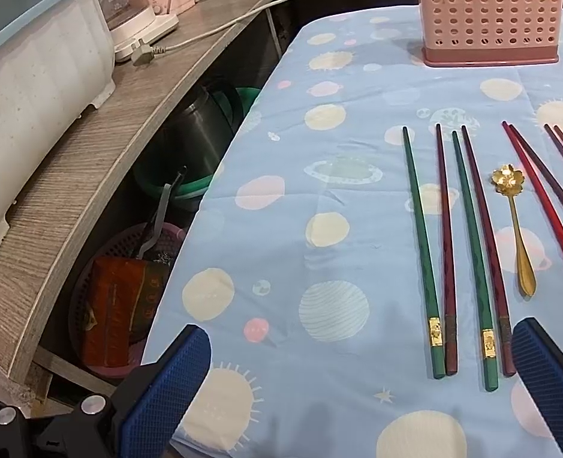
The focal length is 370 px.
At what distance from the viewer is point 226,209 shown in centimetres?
34.4

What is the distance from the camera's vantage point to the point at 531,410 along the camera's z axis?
16.0cm

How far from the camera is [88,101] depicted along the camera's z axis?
42.3 cm

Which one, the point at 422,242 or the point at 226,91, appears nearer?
the point at 422,242

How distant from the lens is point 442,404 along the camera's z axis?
18.5 centimetres

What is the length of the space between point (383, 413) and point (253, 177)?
24.6cm

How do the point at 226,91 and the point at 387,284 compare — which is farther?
the point at 226,91

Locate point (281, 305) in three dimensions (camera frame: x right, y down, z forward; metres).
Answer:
(-0.001, 0.055, 0.264)

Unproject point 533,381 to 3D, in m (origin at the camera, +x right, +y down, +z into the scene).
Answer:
(0.069, 0.045, 0.080)

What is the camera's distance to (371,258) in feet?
0.864

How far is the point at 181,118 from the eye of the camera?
63.1 centimetres

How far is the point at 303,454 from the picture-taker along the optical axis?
19.4cm

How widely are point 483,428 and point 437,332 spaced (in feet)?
0.226

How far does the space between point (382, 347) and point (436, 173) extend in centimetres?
16.0

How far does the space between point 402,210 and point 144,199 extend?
578mm

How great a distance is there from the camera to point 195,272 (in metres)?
0.310

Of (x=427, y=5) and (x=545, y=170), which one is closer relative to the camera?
(x=545, y=170)
